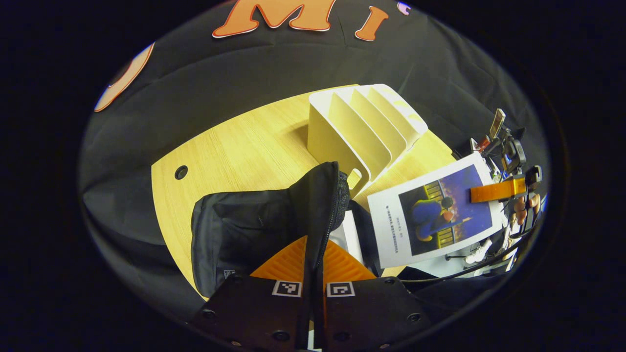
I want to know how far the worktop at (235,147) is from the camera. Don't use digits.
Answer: forty-one centimetres
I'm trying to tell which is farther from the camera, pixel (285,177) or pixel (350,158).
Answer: pixel (285,177)
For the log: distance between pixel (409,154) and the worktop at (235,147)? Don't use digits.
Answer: fifty-nine centimetres
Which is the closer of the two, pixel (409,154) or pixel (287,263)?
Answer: pixel (287,263)
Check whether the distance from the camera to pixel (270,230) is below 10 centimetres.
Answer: no
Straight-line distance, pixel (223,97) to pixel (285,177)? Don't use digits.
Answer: thirty-four centimetres
